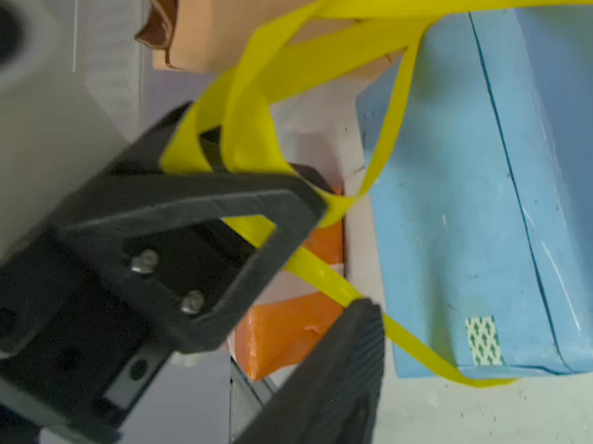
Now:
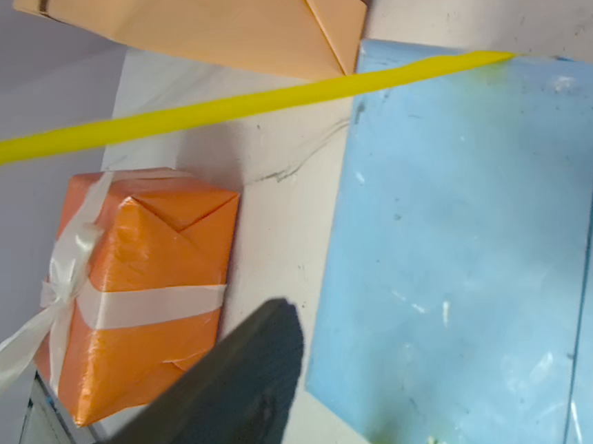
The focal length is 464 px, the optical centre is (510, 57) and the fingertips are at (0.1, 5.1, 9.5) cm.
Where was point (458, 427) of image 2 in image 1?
[475, 293]
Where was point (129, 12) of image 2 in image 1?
[216, 49]
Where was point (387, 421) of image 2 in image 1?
[439, 330]
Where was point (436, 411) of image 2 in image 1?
[462, 296]
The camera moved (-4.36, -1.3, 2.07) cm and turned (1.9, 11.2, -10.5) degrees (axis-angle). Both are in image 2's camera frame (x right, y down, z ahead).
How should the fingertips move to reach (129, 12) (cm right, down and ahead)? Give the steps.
Same point in image 1: (216, 49)
Lens distortion: small
Corrected for the turn = (216, 49) rotated by (-1.9, -11.2, 10.5) degrees = (77, -7)
Shift in x = 77 - 129 = -52 px
Pixels from centre = 77 - 510 = -433 px
Depth = (focal length * move right - pixels from centre * move ahead) / shift = (464 * (-4.36) - (-433) * 2.07) / (-52) = (-2023.04 - (-896.31)) / (-52) = -1126.73 / (-52) = 21.7 cm
Right of the camera = (x - centre x) * depth / focal length = (129 - 510) * 21.7 / 464 = -17.8 cm
Down from the camera = (y - centre y) * depth / focal length = (12 - 57) * 21.7 / 464 = -2.1 cm
Offset = (right, down, depth) - fingertips = (-17.8, -2.1, 21.7) - (0.1, 5.1, 9.5) = (-17.9, -7.2, 12.2) cm
Between the fingers? no
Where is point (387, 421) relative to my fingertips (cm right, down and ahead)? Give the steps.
Same point in image 1: (439, 330)
Lens distortion: small
Corrected for the turn = (439, 330) rotated by (-1.9, -11.2, 10.5) degrees = (284, 341)
Shift in x = 284 - 387 = -103 px
Pixels from centre = 284 - 510 = -226 px
Depth = (focal length * move right - pixels from centre * move ahead) / shift = (464 * (-4.36) - (-226) * 2.07) / (-103) = (-2023.04 - (-467.82)) / (-103) = -1555.22 / (-103) = 15.1 cm
Right of the camera ≈ -4.0 cm
Down from the camera ≈ 11.1 cm
Offset = (right, down, depth) - fingertips = (-4.0, 11.1, 15.1) - (0.1, 5.1, 9.5) = (-4.1, 6.0, 5.6) cm
Between the fingers? no
